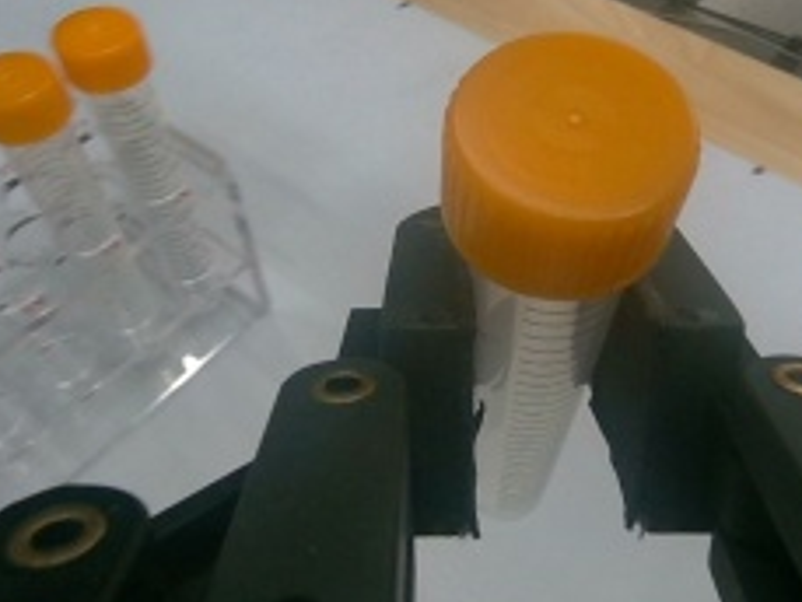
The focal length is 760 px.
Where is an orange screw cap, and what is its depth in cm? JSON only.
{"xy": [103, 50], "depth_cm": 17.7}
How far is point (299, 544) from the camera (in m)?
0.054
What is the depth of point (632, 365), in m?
0.082
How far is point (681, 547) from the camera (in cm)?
23.1
